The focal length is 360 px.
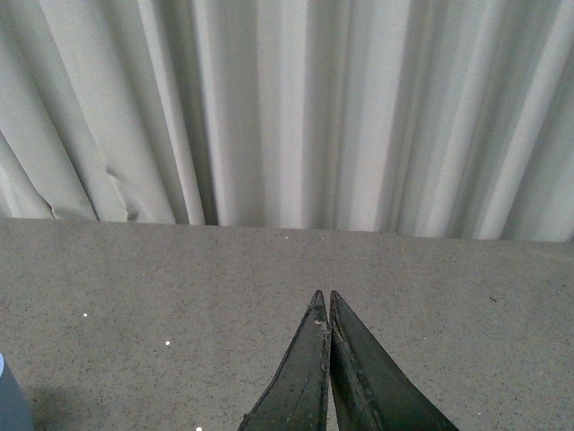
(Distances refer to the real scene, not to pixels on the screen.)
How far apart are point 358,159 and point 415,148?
100 millimetres

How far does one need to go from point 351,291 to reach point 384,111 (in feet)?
0.911

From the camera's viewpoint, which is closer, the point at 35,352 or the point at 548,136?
the point at 35,352

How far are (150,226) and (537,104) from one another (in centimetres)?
66.2

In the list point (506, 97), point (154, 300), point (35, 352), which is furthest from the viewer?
point (506, 97)

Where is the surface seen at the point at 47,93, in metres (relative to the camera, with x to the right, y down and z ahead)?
(-0.392, -0.206, 0.577)

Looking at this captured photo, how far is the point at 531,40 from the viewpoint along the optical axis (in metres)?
0.497

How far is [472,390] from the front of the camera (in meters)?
0.378

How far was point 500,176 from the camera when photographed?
581 mm

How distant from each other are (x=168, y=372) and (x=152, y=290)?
5.89 inches

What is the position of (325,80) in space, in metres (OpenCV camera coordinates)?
(0.059, -0.217, 0.554)

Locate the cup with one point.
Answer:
[9, 402]

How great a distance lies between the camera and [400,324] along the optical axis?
0.457 meters

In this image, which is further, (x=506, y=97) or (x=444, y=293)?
(x=506, y=97)

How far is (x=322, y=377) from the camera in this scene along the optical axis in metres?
0.068

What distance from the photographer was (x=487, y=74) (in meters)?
0.508

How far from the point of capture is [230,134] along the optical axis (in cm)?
59.2

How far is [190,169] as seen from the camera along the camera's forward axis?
62.5 cm
